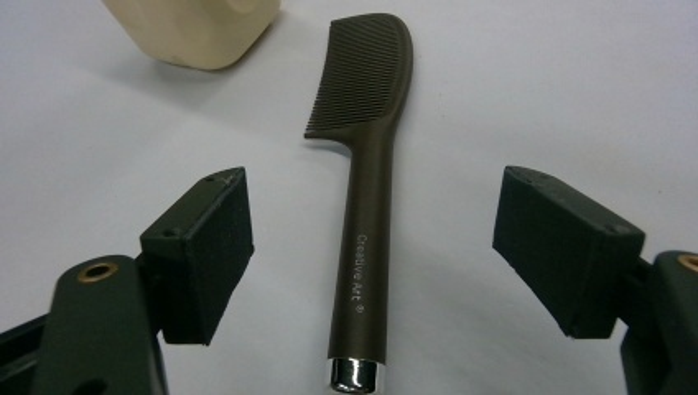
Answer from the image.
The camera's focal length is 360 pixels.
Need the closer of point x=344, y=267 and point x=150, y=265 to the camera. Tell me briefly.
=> Point x=150, y=265 sits closer.
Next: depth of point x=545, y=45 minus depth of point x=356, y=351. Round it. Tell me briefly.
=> by 8 centimetres
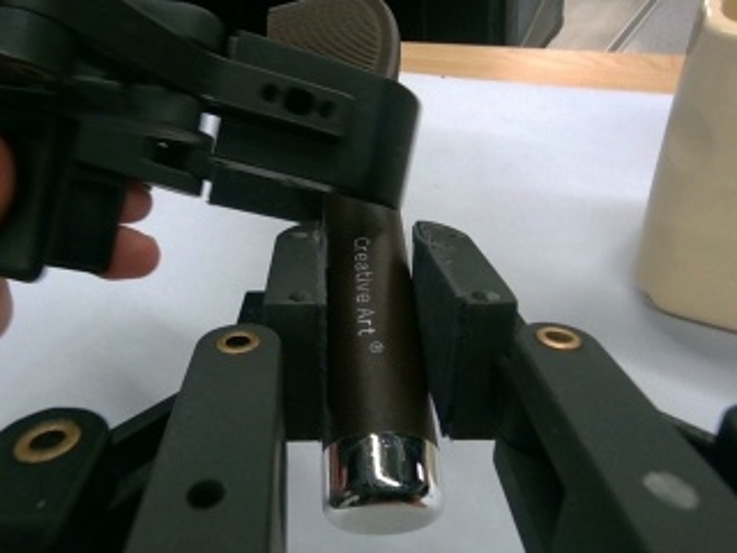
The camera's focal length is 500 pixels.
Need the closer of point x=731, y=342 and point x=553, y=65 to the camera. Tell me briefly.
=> Point x=731, y=342 sits closer.
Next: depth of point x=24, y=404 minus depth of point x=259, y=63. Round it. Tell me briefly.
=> by 14 centimetres
